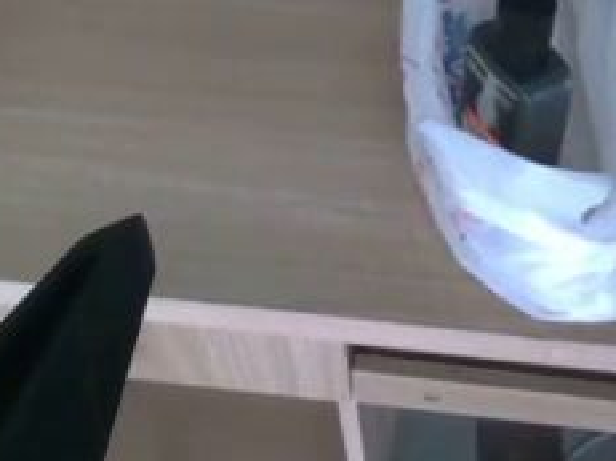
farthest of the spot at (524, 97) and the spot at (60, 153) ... the spot at (60, 153)
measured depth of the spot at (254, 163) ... 58 cm
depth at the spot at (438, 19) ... 52 cm
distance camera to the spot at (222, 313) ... 52 cm
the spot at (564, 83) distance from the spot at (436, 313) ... 14 cm
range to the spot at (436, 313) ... 50 cm
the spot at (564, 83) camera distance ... 47 cm
